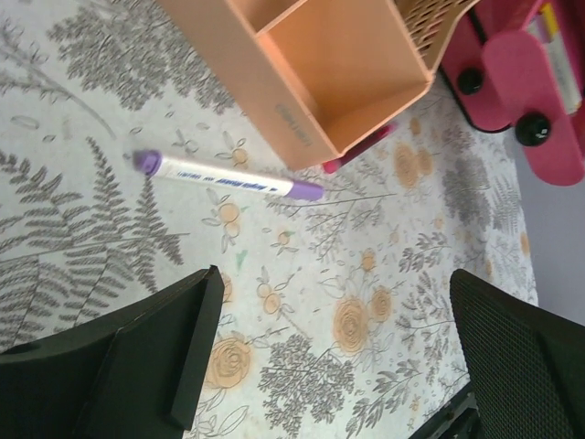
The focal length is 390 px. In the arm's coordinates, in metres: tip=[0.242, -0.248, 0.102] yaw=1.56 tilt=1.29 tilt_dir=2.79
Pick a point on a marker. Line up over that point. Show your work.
Marker: pixel (158, 165)
Going straight down, the gripper lands at: (203, 287)
Offset right in the picture: about -0.036 m
Offset up in the picture: about 0.056 m
Picture right, in the arm's axes = (cos(yaw), sin(yaw)) = (cos(1.56), sin(1.56)) = (0.011, 1.000)
Picture up, in the arm's axes = (-sin(yaw), cos(yaw)) = (-1.000, 0.011)
Move = offset right * picture right + offset up * picture up = -0.036 * (0.011, 1.000) + 0.056 * (-1.000, 0.011) = (-0.056, -0.035) m
New position = tip + move = (0.242, -0.248) + (-0.056, -0.035) = (0.186, -0.283) m
Length of the move = sqrt((-0.056)^2 + (-0.035)^2) = 0.066 m
Lined up already (within 0.02 m)? 0.066 >= 0.02, so no
